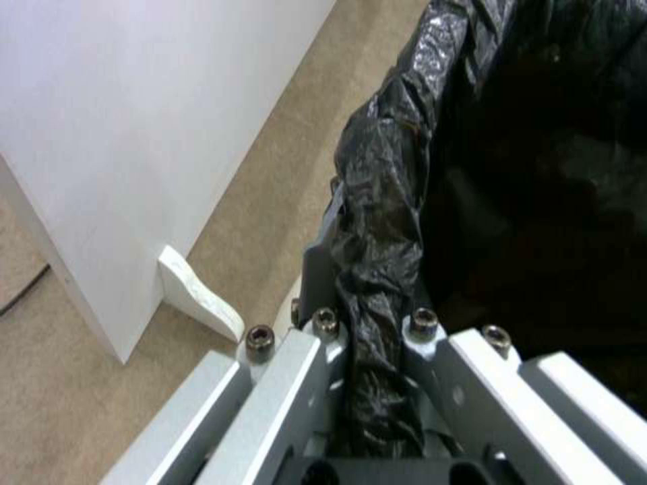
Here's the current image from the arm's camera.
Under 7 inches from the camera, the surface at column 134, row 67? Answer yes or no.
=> no
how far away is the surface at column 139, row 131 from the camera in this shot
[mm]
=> 349 millimetres
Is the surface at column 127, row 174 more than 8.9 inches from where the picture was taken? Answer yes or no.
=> yes
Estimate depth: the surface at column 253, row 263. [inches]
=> 25 inches
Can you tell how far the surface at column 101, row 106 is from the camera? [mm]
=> 287 millimetres
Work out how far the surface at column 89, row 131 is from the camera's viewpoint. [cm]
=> 28 centimetres
